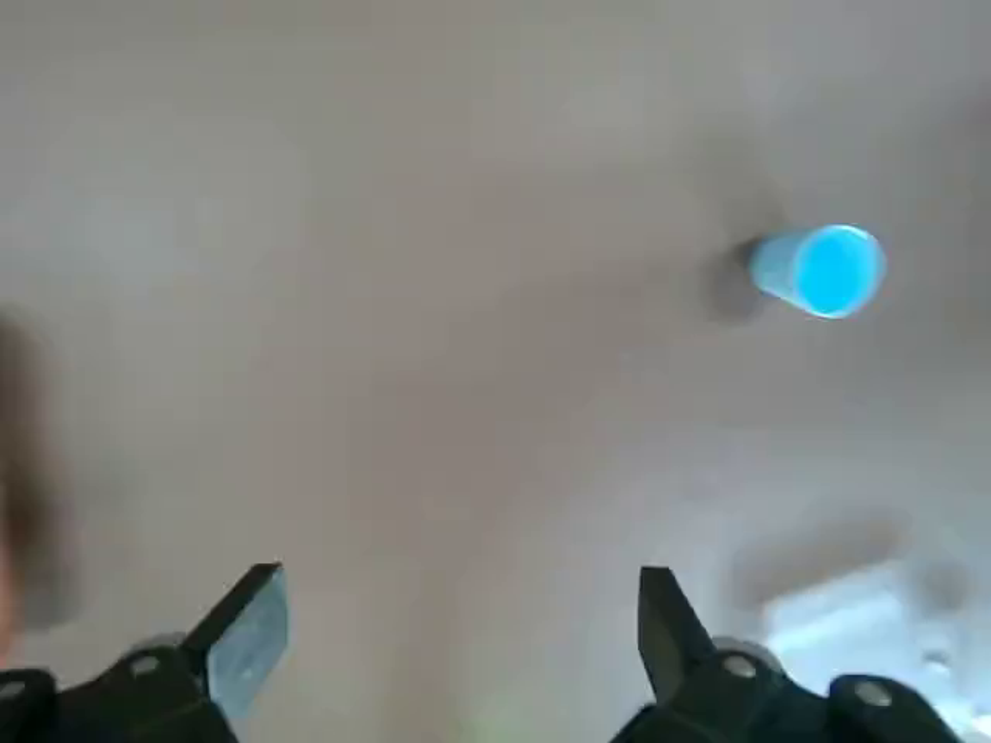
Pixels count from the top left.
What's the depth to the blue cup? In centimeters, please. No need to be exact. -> 52 centimetres.
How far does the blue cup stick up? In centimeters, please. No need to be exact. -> 8 centimetres.
